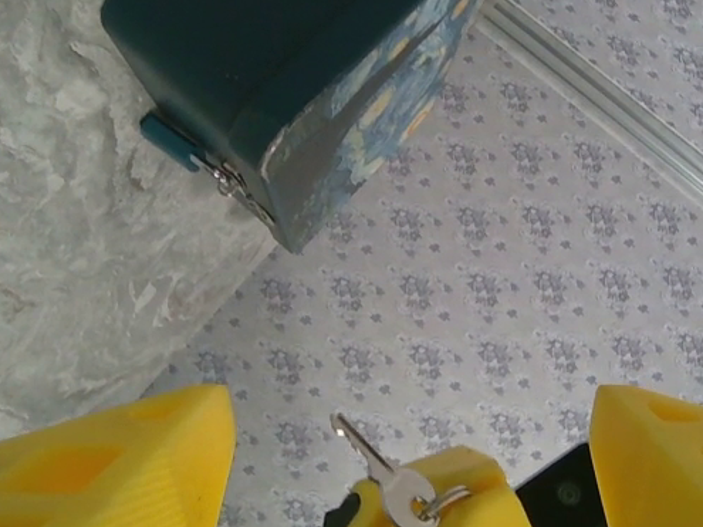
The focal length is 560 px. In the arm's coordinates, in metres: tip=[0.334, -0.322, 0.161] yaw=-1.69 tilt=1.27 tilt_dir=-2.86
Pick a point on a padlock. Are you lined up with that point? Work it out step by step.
Padlock: pixel (171, 138)
Where the gripper would land, going straight down: left of the picture
Error right in the picture ≈ -0.009 m (as if seen from straight overhead; perspective puts the point's pixel right of the landing spot)
Error up in the picture ≈ -0.144 m
Picture right, in the arm's axes = (cos(yaw), sin(yaw)) = (cos(-1.69), sin(-1.69)) = (-0.119, -0.993)
Picture up, in the arm's axes = (-sin(yaw), cos(yaw)) = (0.993, -0.119)
Move = error right × picture right + error up × picture up = -0.009 × (-0.119, -0.993) + (-0.144) × (0.993, -0.119) = (-0.142, 0.026) m
Goal = tip + move = (0.334, -0.322) + (-0.142, 0.026) = (0.192, -0.296) m
Length of the move = √((-0.142)² + 0.026²) = 0.144 m
Lined up (within 0.02 m)? 0.144 ≥ 0.02, so no
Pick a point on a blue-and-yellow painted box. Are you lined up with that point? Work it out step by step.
Blue-and-yellow painted box: pixel (298, 6)
Where the gripper would land, going straight down: left of the picture
Error right in the picture ≈ 0.058 m
Error up in the picture ≈ -0.079 m
Picture right, in the arm's axes = (cos(yaw), sin(yaw)) = (cos(-1.69), sin(-1.69)) = (-0.119, -0.993)
Picture up, in the arm's axes = (-sin(yaw), cos(yaw)) = (0.993, -0.119)
Move = error right × picture right + error up × picture up = 0.058 × (-0.119, -0.993) + (-0.079) × (0.993, -0.119) = (-0.085, -0.048) m
Goal = tip + move = (0.334, -0.322) + (-0.085, -0.048) = (0.249, -0.370) m
Length of the move = √((-0.085)² + (-0.048)²) = 0.098 m
Lined up (within 0.02 m)? 0.098 ≥ 0.02, so no
